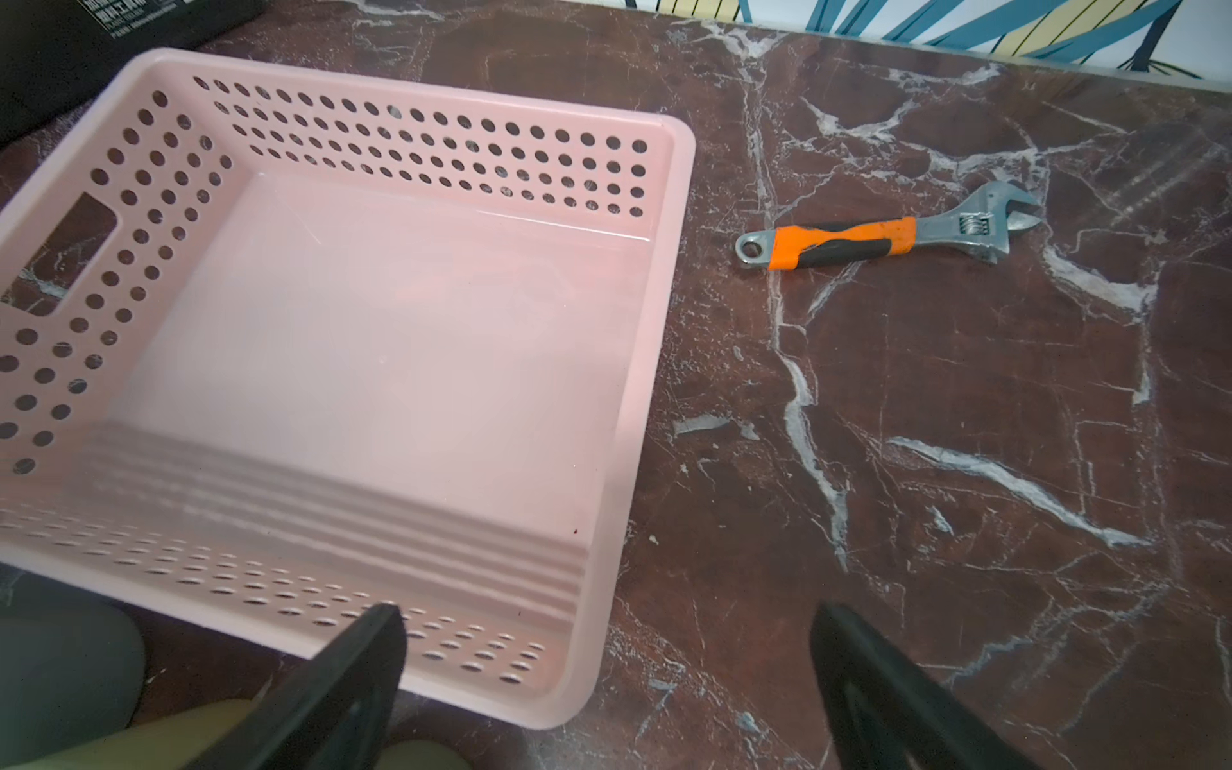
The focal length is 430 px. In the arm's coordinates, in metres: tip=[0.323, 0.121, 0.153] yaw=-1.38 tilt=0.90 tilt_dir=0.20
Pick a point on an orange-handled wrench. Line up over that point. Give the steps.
Orange-handled wrench: at (867, 239)
Going straight down, the gripper lands at: (610, 614)
Offset right in the picture ~ 0.165 m
Offset up in the picture ~ 0.201 m
Picture right, in the arm's axes = (cos(yaw), sin(yaw)) = (cos(-1.38), sin(-1.38)) = (0.190, -0.982)
Picture up, in the arm's axes = (-sin(yaw), cos(yaw)) = (0.982, 0.190)
Move = offset right * picture right + offset up * picture up = 0.165 * (0.190, -0.982) + 0.201 * (0.982, 0.190) = (0.229, -0.124) m
New position = tip + move = (0.323, 0.121) + (0.229, -0.124) = (0.552, -0.003) m
Length of the move = sqrt(0.229**2 + (-0.124)**2) = 0.260 m
Lined up before moving (within 0.02 m)? 0.260 >= 0.02, so no
